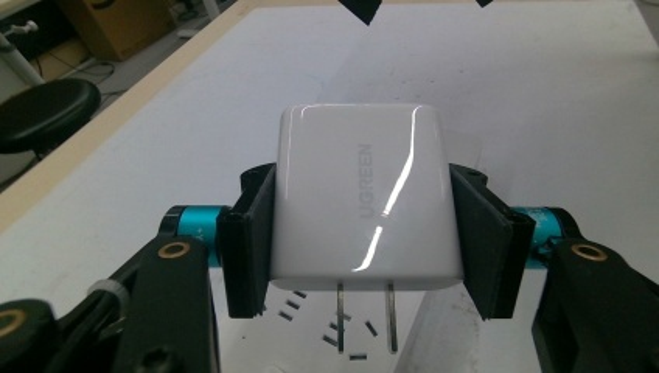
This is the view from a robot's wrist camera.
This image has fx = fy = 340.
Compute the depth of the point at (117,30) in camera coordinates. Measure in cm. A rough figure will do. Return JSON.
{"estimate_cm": 203}
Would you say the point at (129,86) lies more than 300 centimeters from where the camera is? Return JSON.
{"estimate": false}
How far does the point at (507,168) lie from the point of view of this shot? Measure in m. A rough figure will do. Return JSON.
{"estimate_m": 0.24}
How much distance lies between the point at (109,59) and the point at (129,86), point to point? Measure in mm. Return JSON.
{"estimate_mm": 479}
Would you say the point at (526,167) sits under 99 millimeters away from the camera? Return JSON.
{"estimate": false}
